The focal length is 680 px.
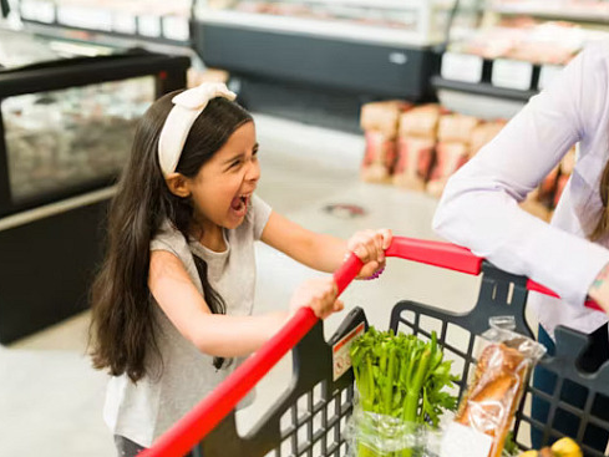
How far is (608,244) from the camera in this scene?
1.16 m

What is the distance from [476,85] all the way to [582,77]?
346 centimetres

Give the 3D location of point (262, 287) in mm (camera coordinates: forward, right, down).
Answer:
(3244, -203, 280)

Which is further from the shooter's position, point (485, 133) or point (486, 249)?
point (485, 133)

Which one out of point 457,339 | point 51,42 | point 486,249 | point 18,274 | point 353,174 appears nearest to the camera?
point 486,249

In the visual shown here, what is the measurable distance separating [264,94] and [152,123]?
187 inches

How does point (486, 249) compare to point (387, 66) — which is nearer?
point (486, 249)

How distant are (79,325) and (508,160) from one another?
2.36m

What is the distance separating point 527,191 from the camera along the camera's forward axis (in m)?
1.08

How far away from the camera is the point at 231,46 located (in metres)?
5.45

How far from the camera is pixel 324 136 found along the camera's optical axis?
556 cm

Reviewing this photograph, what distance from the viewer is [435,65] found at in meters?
4.55

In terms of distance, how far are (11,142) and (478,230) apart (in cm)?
235

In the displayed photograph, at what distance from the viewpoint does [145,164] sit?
1.26m

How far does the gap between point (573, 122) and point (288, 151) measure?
4437 millimetres

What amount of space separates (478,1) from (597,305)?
4175 millimetres

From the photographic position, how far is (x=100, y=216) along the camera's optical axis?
119 inches

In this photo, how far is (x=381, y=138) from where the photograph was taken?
4.65 metres

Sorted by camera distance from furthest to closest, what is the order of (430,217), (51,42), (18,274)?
1. (430,217)
2. (51,42)
3. (18,274)

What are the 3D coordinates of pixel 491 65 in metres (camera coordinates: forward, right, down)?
(4.34, 1.18, -1.03)

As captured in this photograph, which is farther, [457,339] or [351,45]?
[351,45]

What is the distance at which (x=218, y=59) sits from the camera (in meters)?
5.60

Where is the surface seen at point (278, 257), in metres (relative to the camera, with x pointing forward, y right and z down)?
(3.48, -0.13, 0.15)
